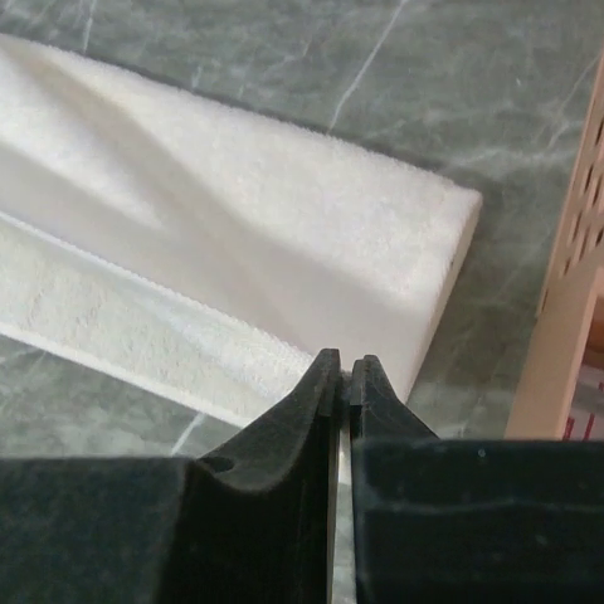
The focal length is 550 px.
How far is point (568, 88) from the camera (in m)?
0.25
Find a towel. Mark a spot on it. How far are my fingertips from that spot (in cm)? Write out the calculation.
Where the fingertips would meet: at (351, 368), depth: about 14.9 cm
Towel: at (160, 233), depth: about 25.0 cm
Ahead = object depth - fingertip depth = 25.0 - 14.9 = 10.1 cm
Right of the fingertips: about -9.2 cm
Down from the fingertips: about -4.9 cm
Distance = sqrt(ahead^2 + right^2 + down^2) = sqrt(10.1^2 + (-9.2)^2 + (-4.9)^2) = 14.5 cm
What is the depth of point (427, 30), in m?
0.26
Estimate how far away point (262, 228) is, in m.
0.25
